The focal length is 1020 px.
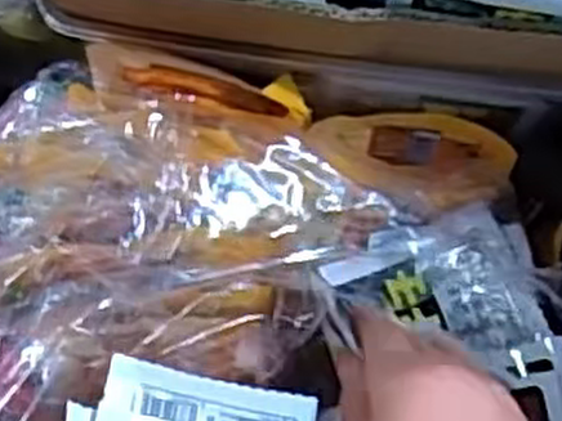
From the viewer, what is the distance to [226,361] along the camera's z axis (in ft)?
1.692

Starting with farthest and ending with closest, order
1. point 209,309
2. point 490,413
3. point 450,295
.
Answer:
point 450,295 → point 209,309 → point 490,413

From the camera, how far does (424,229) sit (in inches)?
23.08

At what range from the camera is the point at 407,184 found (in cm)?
57.6

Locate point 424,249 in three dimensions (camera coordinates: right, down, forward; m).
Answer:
(0.080, 0.021, 0.583)

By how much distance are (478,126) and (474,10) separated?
0.446ft

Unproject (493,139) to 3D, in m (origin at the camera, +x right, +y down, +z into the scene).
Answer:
(0.111, -0.038, 0.546)

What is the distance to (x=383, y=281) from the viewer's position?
58.4 centimetres

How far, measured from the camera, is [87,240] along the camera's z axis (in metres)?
0.467

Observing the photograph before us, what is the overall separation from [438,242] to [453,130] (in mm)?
70

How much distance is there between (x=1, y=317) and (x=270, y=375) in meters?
0.145

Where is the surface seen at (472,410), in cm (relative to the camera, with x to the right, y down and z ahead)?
(7.9, 8.2, 43.7)

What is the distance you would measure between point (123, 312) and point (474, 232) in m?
0.217

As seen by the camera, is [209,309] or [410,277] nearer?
[209,309]

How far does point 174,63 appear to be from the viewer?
0.504 meters

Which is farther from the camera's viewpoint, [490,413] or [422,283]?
[422,283]

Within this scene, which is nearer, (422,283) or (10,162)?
(10,162)

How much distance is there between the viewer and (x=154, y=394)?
1.490ft

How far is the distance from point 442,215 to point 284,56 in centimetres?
14.7

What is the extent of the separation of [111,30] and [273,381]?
19.5 centimetres

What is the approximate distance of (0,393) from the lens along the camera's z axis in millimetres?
431

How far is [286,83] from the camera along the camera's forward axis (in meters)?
0.510

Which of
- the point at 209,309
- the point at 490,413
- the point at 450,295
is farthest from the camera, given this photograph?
the point at 450,295
